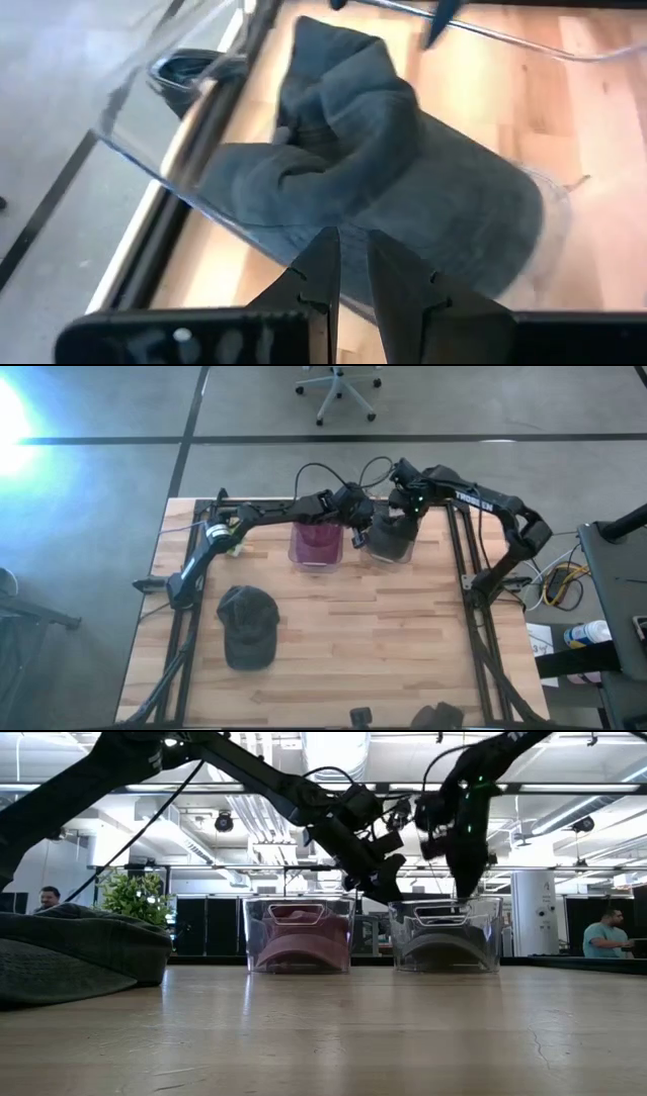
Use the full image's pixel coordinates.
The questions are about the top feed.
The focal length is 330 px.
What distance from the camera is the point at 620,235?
0.672 ft

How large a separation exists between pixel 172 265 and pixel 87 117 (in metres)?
1.610

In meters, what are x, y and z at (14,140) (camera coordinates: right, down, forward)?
(-1.387, -0.200, 1.442)

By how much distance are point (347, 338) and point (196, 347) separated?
0.175m

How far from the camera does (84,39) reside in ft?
5.666

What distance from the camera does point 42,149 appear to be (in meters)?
1.399

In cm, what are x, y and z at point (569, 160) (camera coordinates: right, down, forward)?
(17.4, -1.8, 23.2)

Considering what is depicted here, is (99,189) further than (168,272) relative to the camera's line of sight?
Yes

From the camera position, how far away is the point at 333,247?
88 mm

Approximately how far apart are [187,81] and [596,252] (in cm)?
32.4

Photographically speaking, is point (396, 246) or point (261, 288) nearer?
point (396, 246)

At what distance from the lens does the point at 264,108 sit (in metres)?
0.283

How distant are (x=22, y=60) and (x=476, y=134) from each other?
2.324 metres

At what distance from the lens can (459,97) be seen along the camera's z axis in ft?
0.879

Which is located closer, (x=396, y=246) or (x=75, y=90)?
(x=396, y=246)

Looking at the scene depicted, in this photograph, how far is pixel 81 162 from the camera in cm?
134.2

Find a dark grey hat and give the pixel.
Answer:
(405, 192)

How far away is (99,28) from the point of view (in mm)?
1765
